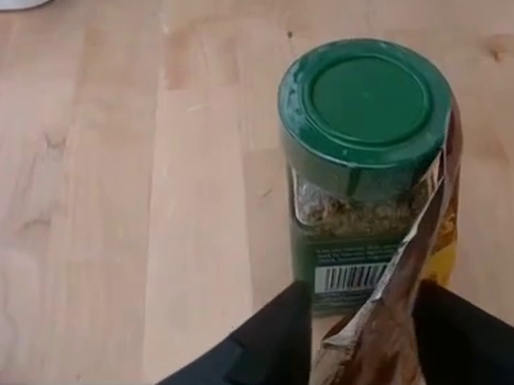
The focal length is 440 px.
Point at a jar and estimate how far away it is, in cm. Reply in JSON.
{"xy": [364, 91], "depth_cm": 10.9}
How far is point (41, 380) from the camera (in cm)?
17.3
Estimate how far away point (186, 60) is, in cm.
26.8
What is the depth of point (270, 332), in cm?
7.5
